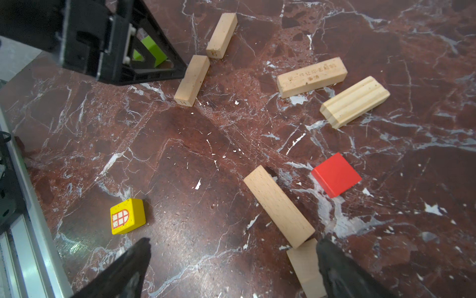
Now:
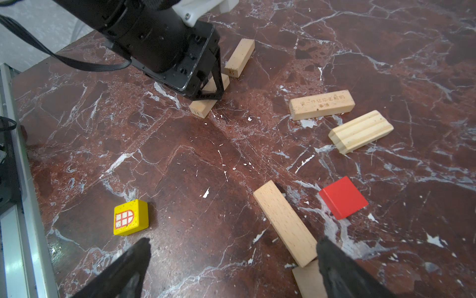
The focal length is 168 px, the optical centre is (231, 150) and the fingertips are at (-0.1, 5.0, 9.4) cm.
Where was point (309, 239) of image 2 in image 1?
[301, 221]
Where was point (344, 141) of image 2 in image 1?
[336, 115]
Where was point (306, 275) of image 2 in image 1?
[300, 255]
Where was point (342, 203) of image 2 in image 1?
[334, 181]
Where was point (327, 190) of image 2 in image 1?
[318, 169]
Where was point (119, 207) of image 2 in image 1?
[114, 207]
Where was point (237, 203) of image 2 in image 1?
[229, 191]
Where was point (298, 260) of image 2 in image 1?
[291, 242]
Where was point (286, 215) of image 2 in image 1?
[277, 199]
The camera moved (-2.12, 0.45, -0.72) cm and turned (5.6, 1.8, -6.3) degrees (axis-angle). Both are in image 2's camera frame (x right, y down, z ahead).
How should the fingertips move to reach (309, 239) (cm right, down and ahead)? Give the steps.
Same point in image 1: (301, 221)
Lens distortion: small
Corrected for the turn = (301, 221) rotated by (-5.6, -1.8, 6.3) degrees = (289, 248)
Shift in x = 289 - 309 = -20 px
Pixels from centre = 289 - 231 = 58 px
Depth = (focal length * move right - pixels from centre * move ahead) / shift = (168 * (-2.12) - 58 * (-0.72)) / (-20) = (-356.16 - (-41.76)) / (-20) = -314.4 / (-20) = 15.7 cm
Right of the camera ≈ 7.3 cm
Down from the camera ≈ 7.8 cm
From the fingertips = (right, down, depth) - fingertips = (7.3, 7.8, 15.7) - (-0.1, 5.0, 9.4) = (7.4, 2.8, 6.3) cm
If I closed now, would that point be between the fingertips? no
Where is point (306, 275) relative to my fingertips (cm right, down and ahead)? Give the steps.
Same point in image 1: (300, 255)
Lens distortion: small
Corrected for the turn = (300, 255) rotated by (-5.6, -1.8, 6.3) degrees = (285, 285)
Shift in x = 285 - 306 = -21 px
Pixels from centre = 285 - 231 = 54 px
Depth = (focal length * move right - pixels from centre * move ahead) / shift = (168 * (-2.12) - 54 * (-0.72)) / (-21) = (-356.16 - (-38.88)) / (-21) = -317.28 / (-21) = 15.1 cm
Right of the camera ≈ 6.8 cm
Down from the camera ≈ 10.6 cm
From the fingertips = (right, down, depth) - fingertips = (6.8, 10.6, 15.1) - (-0.1, 5.0, 9.4) = (6.9, 5.6, 5.7) cm
If I closed now, would that point be between the fingertips? no
